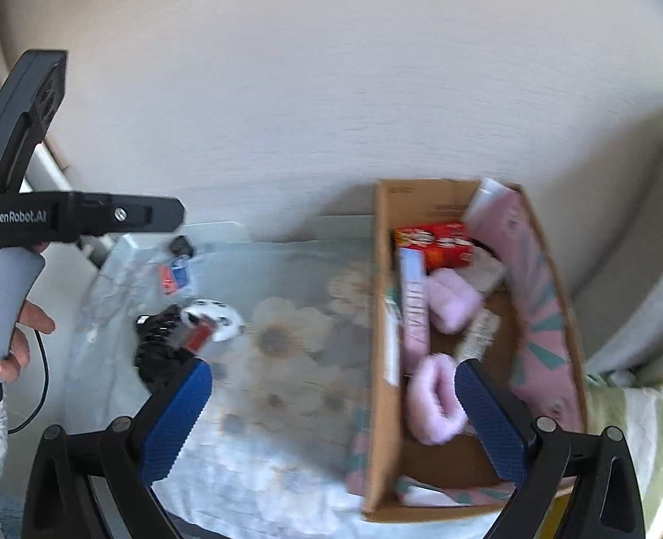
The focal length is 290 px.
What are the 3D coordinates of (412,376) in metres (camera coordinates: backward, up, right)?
(-0.236, -0.093, 0.071)

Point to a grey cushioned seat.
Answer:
(652,264)

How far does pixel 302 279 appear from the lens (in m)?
0.36

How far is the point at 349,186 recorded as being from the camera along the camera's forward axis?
0.34m

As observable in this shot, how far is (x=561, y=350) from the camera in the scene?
17.1 cm

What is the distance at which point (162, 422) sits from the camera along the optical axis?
0.06m

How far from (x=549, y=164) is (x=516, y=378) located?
24.8 cm

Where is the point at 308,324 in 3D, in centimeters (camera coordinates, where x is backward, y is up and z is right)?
(-32.5, -6.3, -2.6)

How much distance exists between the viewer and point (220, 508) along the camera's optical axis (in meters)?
0.20

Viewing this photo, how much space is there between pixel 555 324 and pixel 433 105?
231 millimetres

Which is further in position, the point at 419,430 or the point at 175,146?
the point at 175,146

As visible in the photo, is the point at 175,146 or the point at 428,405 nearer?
the point at 428,405

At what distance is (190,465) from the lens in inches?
9.28

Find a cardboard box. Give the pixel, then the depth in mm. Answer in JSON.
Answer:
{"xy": [381, 335], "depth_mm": 207}

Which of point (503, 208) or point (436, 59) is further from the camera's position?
point (503, 208)

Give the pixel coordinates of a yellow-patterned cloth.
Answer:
(652, 430)

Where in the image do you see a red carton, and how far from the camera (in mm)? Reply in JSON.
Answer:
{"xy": [435, 240], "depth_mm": 324}

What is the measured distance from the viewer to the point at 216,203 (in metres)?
0.38

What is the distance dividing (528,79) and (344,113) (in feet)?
0.65

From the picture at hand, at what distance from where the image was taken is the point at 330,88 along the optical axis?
243mm

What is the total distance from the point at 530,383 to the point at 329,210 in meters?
0.30
